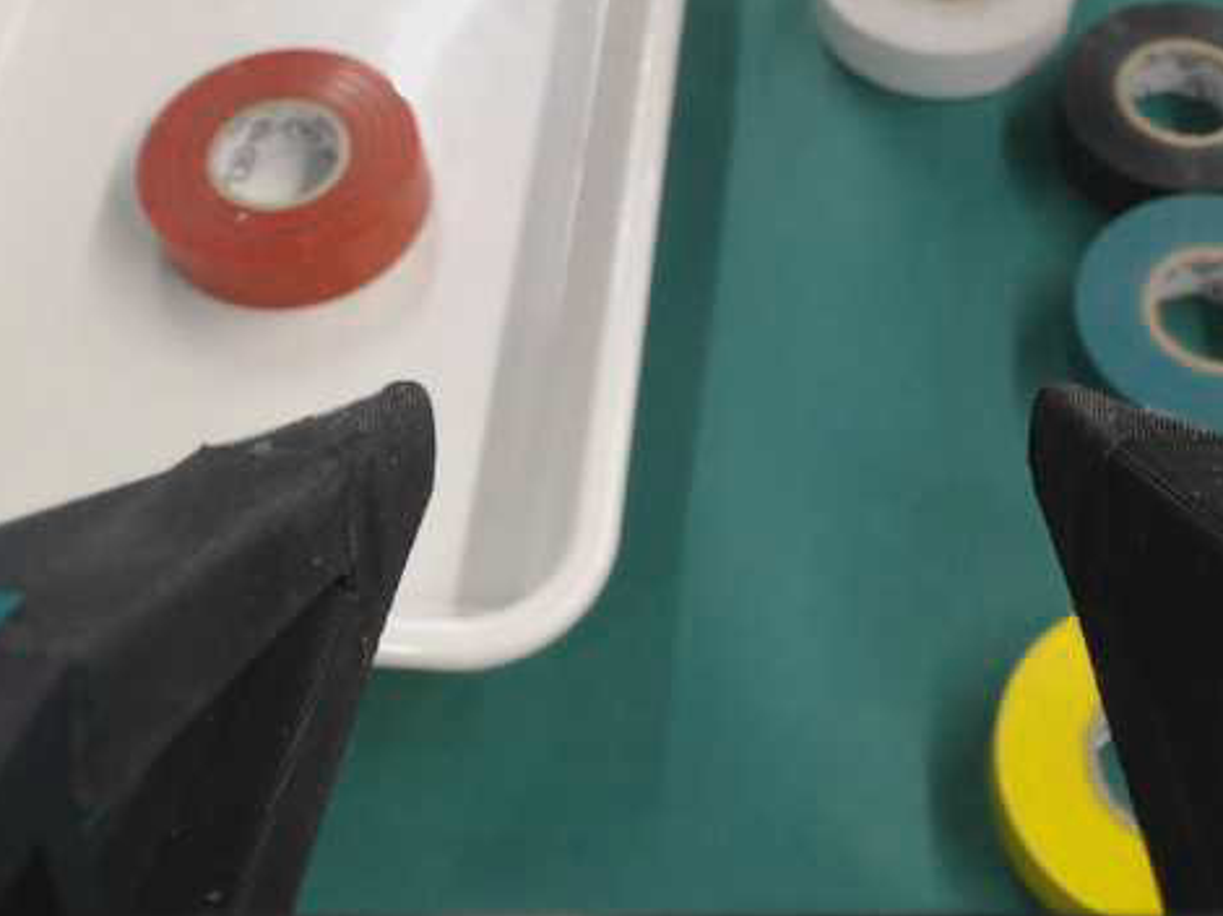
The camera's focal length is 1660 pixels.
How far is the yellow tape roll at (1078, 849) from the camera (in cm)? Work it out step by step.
Physical size ≈ 2.3 cm
Edges: (999, 802), (1098, 772)
Apparent size = √((1098 − 999)² + (802 − 772)²) = 103 px
Distance from the camera = focal length × physical size / apparent size = 1660 × 2.3 / 103 = 37.1 cm
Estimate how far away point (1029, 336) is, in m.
0.431
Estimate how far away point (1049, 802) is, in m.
0.350
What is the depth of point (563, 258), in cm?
44.6
